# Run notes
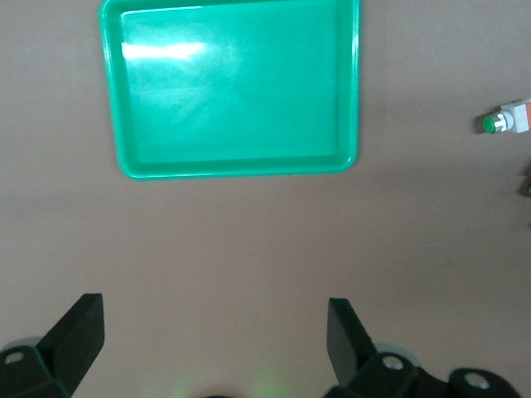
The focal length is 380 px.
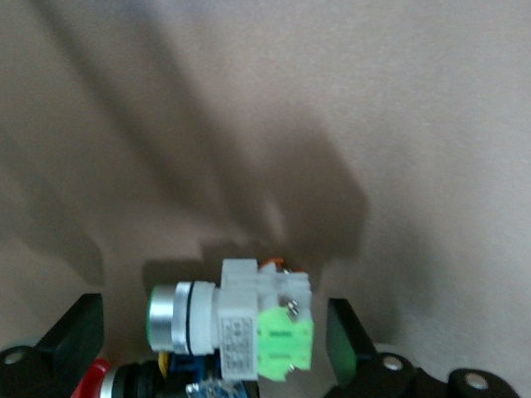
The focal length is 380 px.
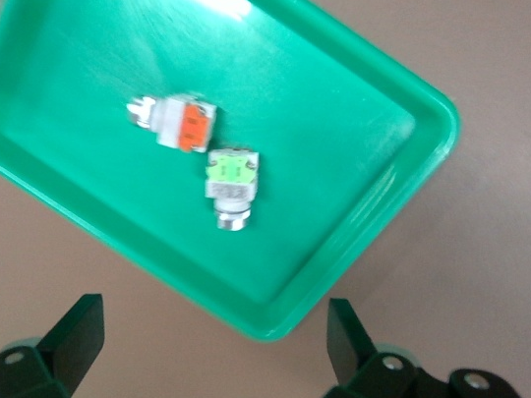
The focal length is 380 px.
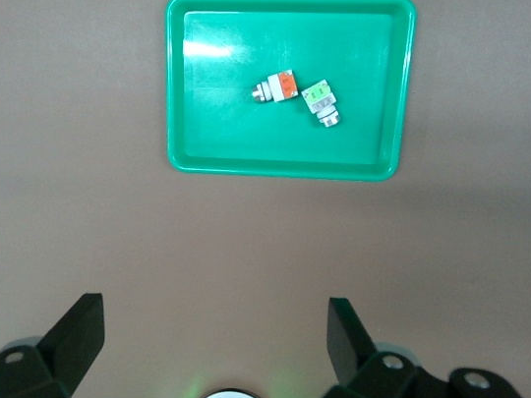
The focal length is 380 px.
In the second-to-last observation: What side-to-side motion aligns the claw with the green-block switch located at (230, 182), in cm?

Right 0.3cm

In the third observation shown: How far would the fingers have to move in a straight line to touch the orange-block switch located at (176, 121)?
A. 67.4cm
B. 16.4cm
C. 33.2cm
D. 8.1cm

B.

